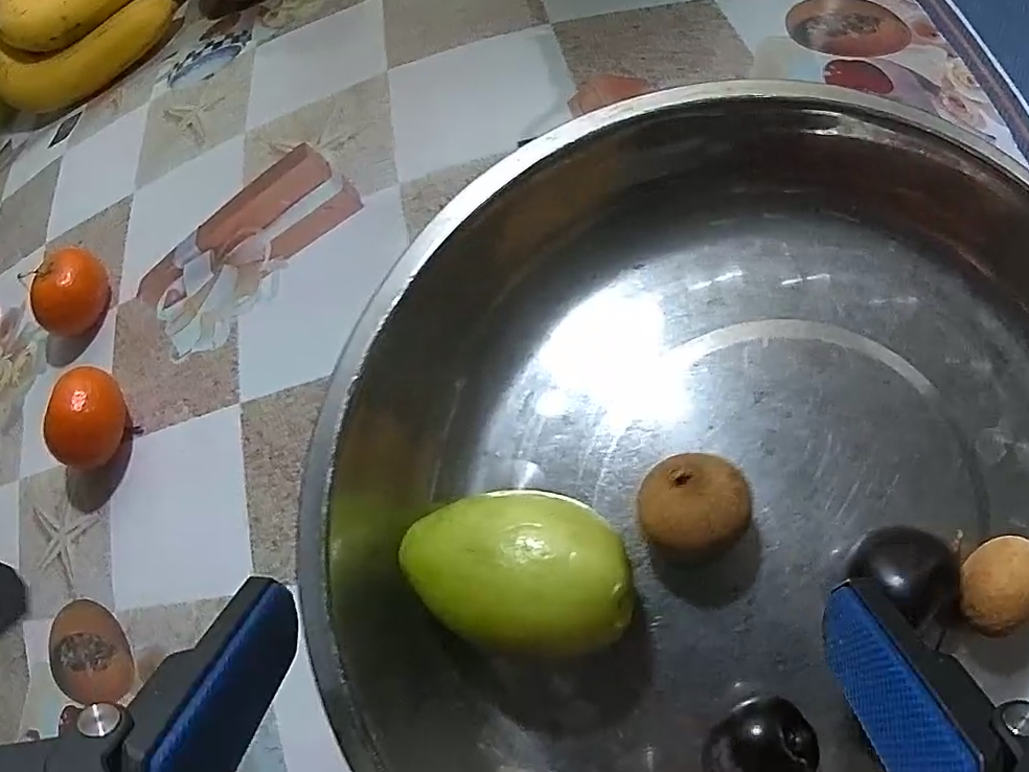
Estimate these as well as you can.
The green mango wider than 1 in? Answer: Yes
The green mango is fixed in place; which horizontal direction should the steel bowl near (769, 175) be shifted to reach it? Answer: left
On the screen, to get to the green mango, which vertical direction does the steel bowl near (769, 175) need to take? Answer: down
